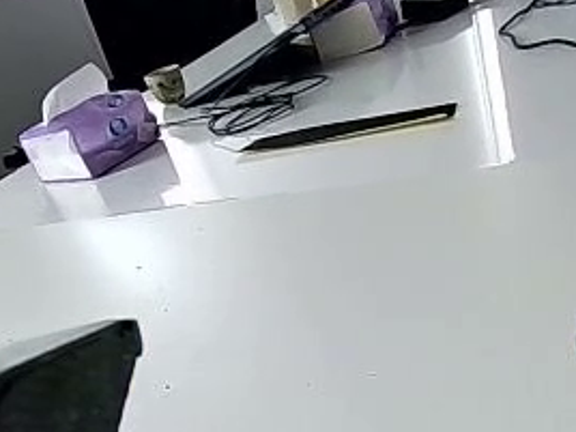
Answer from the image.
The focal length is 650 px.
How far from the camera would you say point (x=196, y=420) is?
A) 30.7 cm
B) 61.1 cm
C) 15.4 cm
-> A)
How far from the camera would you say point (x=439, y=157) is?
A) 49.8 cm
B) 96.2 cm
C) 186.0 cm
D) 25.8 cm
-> A)
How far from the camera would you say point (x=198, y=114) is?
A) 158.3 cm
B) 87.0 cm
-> B)
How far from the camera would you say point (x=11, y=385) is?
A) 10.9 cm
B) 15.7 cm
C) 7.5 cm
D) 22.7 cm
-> C)
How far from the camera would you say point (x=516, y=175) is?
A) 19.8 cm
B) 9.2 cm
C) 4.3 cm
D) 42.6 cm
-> D)
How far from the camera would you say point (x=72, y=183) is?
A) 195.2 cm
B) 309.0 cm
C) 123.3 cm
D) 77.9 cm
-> D)
